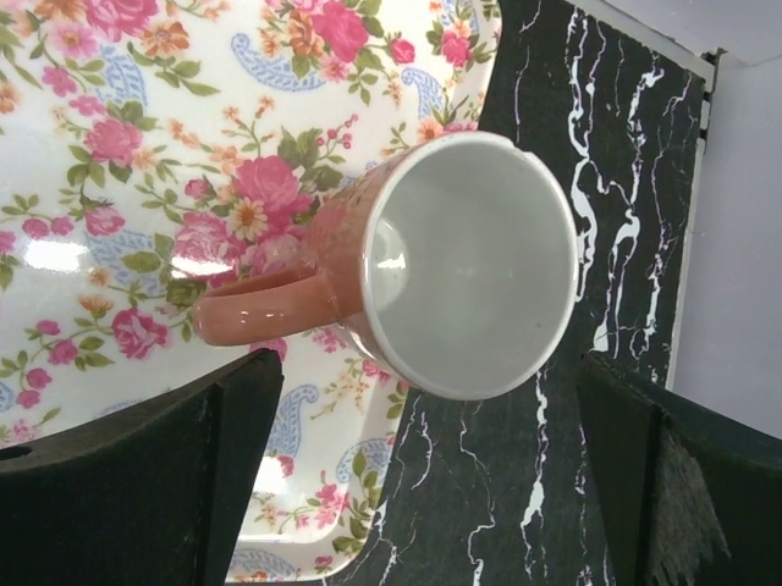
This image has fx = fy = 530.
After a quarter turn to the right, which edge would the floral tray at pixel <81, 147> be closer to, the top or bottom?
top

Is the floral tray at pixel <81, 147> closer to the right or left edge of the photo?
left

